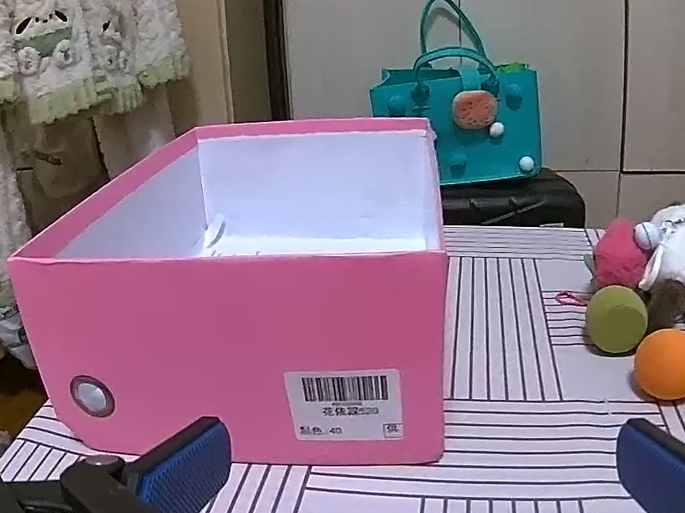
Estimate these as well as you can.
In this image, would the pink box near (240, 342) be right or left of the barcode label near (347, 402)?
left
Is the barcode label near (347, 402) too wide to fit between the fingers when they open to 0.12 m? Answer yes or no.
No
